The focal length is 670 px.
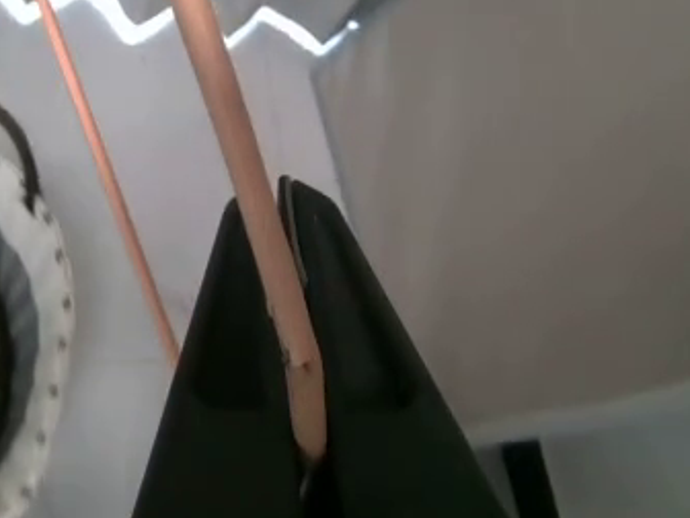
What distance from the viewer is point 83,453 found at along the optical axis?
0.971 metres

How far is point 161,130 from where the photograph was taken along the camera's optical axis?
4.046ft

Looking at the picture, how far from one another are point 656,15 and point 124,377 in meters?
0.923

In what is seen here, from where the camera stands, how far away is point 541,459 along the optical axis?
4.105ft

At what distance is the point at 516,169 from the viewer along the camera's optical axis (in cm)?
109.3

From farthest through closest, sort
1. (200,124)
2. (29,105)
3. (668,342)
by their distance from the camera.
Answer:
(200,124)
(29,105)
(668,342)

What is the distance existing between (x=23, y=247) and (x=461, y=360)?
0.776 meters

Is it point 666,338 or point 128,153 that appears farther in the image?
point 128,153

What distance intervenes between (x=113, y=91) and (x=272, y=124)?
34.8cm

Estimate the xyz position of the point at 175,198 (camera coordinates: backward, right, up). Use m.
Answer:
(-1.201, -0.319, 0.113)

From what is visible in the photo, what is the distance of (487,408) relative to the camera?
3.788 ft

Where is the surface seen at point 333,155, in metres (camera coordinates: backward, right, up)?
(-1.421, -0.030, 0.222)

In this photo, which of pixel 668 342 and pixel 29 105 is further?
pixel 29 105

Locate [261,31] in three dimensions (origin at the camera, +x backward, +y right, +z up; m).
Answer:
(-1.439, -0.187, 0.506)

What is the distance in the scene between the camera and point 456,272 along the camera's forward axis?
3.913 feet

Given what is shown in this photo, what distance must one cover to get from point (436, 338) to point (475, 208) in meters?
0.242

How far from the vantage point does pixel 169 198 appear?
1.195m

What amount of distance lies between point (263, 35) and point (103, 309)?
0.731m

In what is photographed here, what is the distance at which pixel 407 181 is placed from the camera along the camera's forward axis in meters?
1.271

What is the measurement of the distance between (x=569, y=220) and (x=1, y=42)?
1006mm

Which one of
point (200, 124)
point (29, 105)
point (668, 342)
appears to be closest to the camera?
point (668, 342)

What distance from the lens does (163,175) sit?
3.959 feet

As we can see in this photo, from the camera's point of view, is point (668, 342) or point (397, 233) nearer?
point (668, 342)
